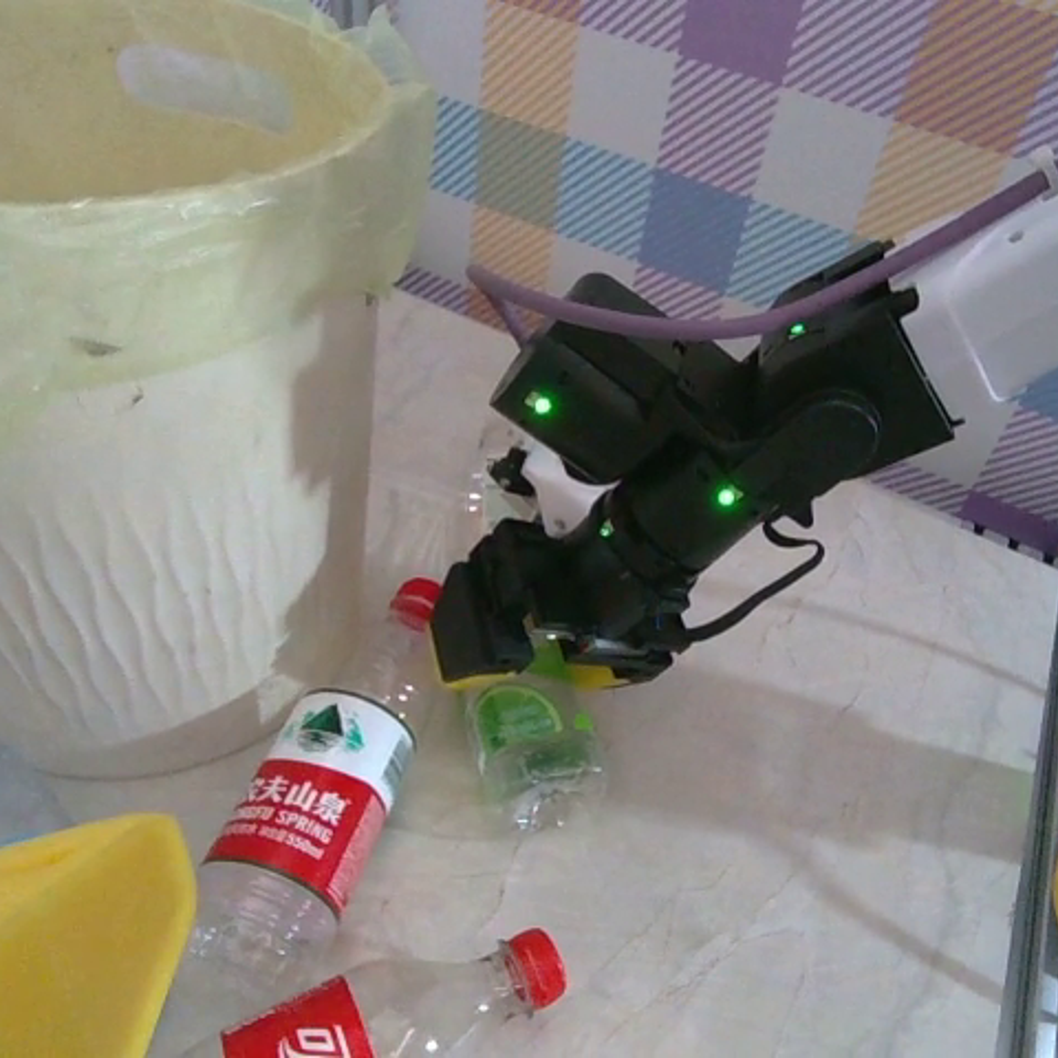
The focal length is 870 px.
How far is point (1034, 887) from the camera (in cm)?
46.6
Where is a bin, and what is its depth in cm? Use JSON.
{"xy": [190, 441], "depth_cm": 30.4}
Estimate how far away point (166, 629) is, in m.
0.359
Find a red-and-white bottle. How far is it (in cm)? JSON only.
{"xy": [283, 869], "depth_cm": 34.6}
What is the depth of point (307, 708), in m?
0.407
